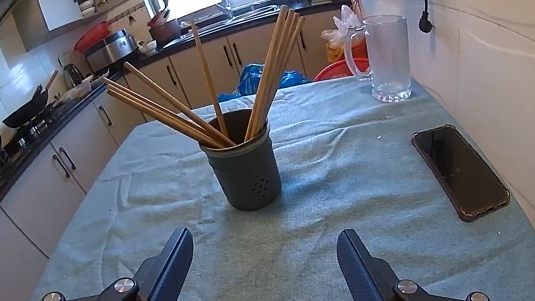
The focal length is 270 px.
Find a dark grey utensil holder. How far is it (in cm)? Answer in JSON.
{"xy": [246, 170], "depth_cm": 29.2}
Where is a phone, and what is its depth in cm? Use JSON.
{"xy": [472, 186], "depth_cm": 24.5}
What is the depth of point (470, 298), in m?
0.064
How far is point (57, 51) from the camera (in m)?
1.409
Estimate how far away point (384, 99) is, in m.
0.456
